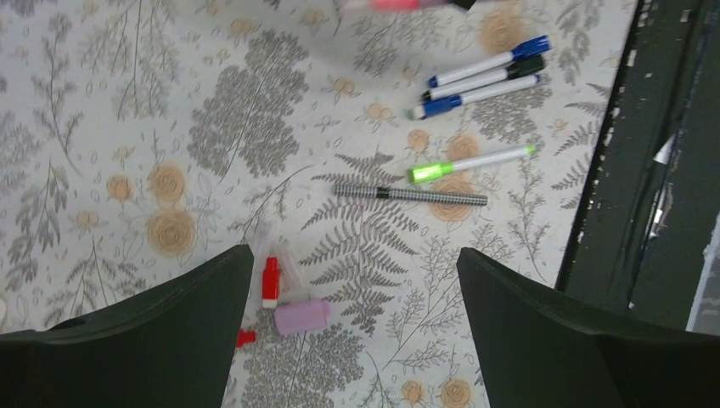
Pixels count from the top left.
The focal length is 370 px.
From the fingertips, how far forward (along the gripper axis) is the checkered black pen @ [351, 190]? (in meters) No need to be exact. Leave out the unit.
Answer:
0.12
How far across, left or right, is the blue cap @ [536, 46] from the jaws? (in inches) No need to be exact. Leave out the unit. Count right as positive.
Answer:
+6
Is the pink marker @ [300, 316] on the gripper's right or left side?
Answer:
left
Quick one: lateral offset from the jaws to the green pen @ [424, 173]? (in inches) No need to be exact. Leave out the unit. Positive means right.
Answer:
+2
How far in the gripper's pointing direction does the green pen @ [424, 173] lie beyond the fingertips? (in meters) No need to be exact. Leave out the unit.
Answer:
0.13
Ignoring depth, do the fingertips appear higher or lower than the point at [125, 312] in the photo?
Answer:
Higher.
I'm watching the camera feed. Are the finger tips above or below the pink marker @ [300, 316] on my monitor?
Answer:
Above.
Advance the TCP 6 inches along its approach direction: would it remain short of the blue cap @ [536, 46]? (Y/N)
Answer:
Y.
